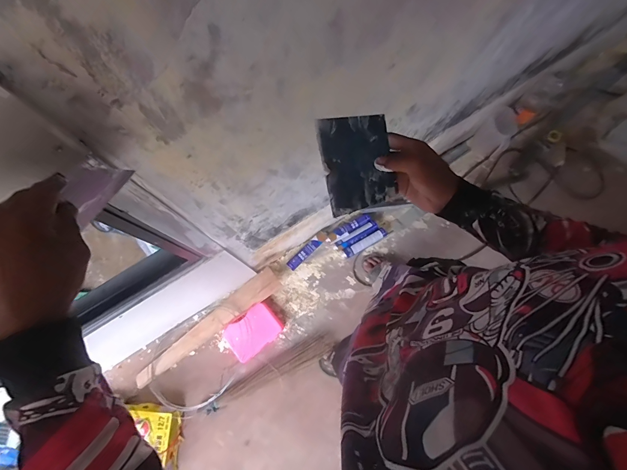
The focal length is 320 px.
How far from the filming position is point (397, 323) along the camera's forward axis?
16.94 inches

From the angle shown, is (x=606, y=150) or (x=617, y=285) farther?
(x=606, y=150)

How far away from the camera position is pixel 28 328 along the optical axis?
27.5cm

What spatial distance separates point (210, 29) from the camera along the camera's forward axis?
33.4cm

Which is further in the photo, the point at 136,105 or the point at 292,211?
the point at 292,211

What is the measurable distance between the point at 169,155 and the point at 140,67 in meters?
0.149

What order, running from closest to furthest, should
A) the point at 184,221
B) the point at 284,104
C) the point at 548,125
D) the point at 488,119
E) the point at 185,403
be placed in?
1. the point at 284,104
2. the point at 184,221
3. the point at 185,403
4. the point at 488,119
5. the point at 548,125

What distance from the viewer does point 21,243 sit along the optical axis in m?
0.286

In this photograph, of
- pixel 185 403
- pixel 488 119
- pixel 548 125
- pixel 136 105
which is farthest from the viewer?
pixel 548 125

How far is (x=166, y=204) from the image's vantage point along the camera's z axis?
1.845 feet

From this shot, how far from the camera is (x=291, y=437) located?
1305mm

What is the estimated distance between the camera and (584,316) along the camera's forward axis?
21.8cm

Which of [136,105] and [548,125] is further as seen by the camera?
[548,125]

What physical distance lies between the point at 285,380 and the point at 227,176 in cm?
99.9

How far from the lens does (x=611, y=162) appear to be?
1.783m

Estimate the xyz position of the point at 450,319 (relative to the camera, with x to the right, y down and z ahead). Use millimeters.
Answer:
(144, 90, 341)

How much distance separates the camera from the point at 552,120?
66.81 inches

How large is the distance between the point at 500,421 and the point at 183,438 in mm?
1433

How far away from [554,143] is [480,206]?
1.684 metres

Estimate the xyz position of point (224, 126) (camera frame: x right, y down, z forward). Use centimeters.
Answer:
(-13.2, -16.1, 48.0)

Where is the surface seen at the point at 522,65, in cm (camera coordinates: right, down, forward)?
(77.1, -62.4, 119.3)

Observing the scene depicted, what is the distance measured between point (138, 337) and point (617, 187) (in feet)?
8.287

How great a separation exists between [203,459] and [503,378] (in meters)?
1.418
